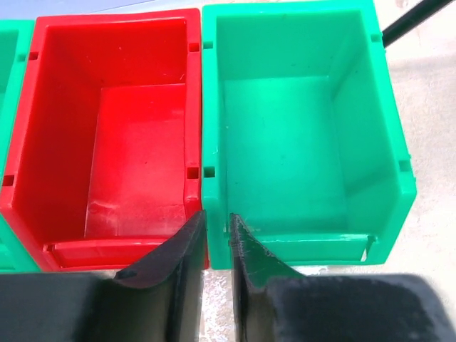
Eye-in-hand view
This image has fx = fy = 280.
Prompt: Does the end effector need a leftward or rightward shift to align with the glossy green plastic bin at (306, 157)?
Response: right

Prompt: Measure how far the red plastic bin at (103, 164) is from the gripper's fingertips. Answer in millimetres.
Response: 151

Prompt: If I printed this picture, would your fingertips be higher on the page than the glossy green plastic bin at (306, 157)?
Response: no

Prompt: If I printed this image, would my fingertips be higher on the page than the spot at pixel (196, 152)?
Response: no

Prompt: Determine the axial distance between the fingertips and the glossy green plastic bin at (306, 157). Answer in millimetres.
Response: 90

